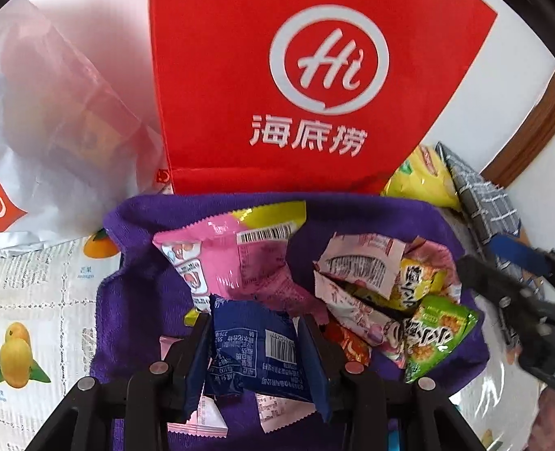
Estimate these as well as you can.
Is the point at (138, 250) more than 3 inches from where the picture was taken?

yes

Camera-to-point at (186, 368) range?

About 2.6 inches from the camera.

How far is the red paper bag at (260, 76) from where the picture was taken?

Maybe 5.5 inches.

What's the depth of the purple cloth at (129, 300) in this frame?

Roughly 5.6 inches.

